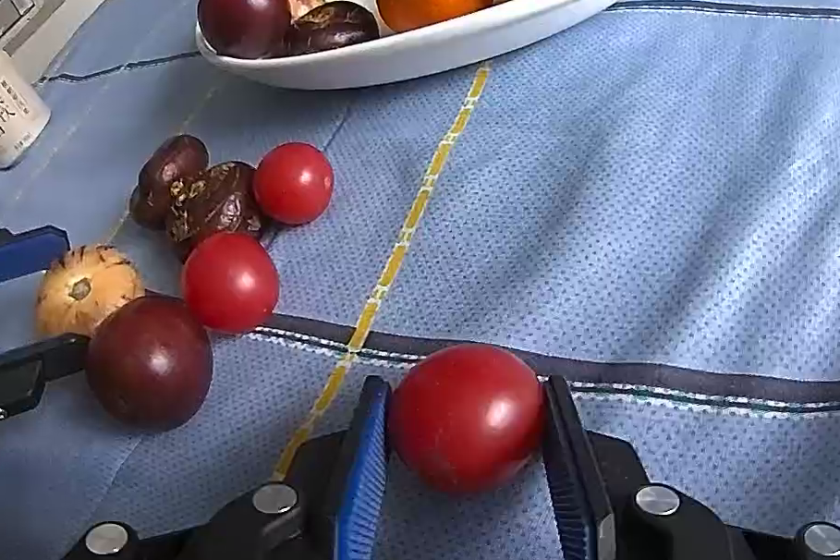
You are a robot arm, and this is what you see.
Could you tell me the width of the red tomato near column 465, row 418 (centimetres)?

Around 3.1 cm across.

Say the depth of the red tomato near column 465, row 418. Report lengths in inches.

Somewhere near 4.2 in.

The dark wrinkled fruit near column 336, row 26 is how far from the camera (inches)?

Depth: 8.2 in.

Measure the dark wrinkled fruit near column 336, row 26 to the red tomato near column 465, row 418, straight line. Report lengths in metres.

About 0.166 m apart.

